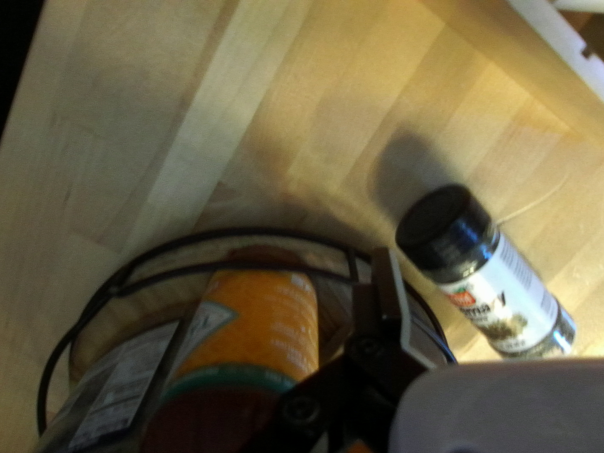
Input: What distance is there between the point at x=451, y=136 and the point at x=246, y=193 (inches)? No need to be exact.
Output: 4 inches
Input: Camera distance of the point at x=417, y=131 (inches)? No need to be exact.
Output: 9 inches
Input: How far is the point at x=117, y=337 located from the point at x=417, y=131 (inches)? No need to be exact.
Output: 8 inches
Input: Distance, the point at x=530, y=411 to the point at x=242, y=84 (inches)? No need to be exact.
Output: 7 inches
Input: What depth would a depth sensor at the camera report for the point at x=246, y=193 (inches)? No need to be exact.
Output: 9 inches
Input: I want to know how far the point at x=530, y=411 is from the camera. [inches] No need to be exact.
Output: 3 inches
